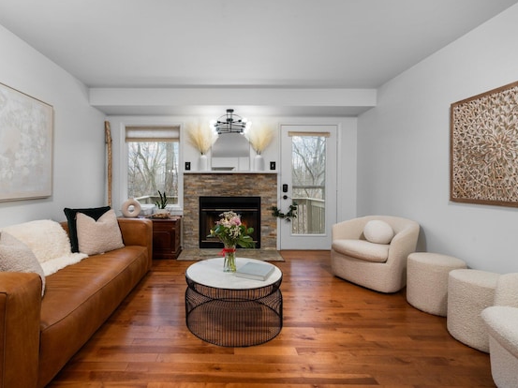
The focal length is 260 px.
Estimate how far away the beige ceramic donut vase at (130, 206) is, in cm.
374.6
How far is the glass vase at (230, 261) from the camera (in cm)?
220.3
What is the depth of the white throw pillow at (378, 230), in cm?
301.0
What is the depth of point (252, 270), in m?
2.104
